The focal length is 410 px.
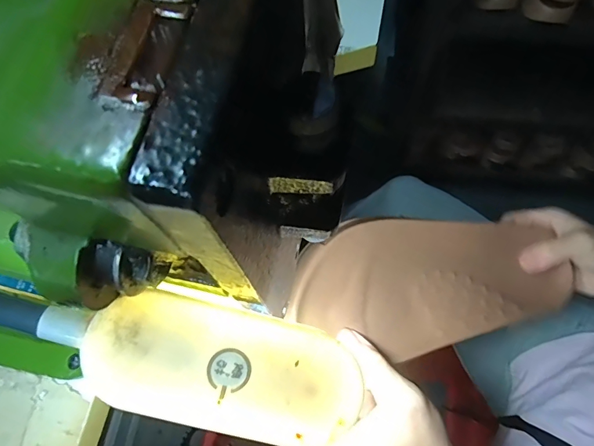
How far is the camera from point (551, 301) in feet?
1.20

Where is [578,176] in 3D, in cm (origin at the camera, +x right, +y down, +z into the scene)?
(70.5, -11.5, 101.7)

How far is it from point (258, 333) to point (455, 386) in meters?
0.57

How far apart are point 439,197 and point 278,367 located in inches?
22.03

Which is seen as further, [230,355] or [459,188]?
[459,188]

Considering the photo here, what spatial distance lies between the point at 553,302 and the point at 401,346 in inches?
6.98

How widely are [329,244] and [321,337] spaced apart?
0.16 m

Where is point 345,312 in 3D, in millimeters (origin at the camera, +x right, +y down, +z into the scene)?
(33, 61, 279)

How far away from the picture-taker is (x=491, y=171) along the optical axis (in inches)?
42.06

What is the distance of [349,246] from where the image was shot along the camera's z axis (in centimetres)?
29.1

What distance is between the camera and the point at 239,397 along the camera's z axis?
4.54 inches

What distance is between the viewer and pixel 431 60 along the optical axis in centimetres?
77.8

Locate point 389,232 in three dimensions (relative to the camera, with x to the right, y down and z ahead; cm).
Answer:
(7.0, 0.7, 30.7)

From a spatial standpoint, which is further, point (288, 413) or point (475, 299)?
point (475, 299)

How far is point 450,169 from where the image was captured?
1.10 m

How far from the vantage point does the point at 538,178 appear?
1055 mm

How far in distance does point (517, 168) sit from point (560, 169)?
0.10 m

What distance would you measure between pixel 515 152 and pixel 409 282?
0.82 m

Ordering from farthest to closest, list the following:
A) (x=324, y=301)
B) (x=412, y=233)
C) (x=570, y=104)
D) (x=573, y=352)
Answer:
(x=570, y=104) → (x=573, y=352) → (x=412, y=233) → (x=324, y=301)

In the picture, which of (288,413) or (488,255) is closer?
(288,413)

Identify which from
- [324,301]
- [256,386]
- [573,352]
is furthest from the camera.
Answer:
[573,352]

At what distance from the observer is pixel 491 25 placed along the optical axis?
0.70 meters

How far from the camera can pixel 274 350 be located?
4.69 inches
